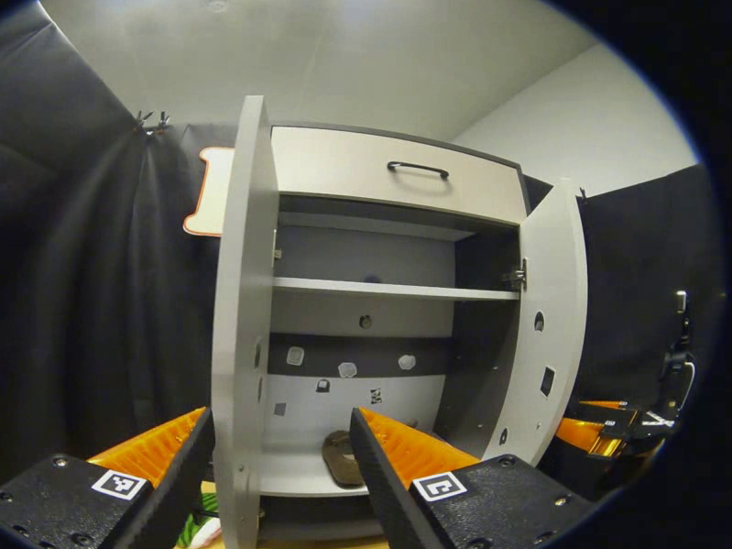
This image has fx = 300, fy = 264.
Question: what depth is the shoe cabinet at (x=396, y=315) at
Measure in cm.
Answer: 73.2 centimetres.

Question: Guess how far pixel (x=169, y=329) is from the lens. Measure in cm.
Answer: 55.0 centimetres.

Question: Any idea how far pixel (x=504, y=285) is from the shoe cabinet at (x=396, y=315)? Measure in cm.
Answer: 28.3 centimetres.

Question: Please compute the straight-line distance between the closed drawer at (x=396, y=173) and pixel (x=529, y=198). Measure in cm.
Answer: 32.1 centimetres.

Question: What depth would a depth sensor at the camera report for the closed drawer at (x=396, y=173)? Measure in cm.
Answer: 43.0 centimetres.

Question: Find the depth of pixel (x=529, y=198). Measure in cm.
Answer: 53.4 centimetres.

